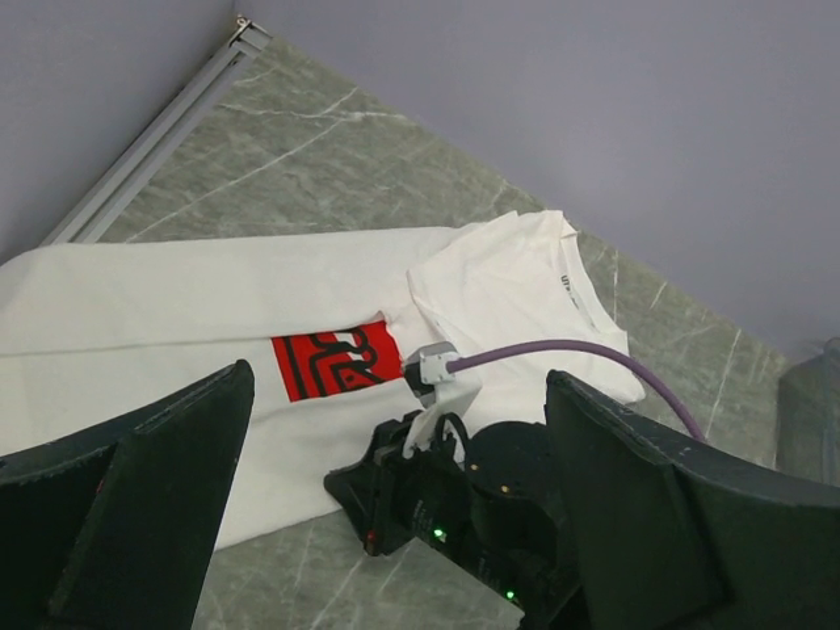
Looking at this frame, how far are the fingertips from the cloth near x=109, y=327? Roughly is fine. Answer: 0.39 meters
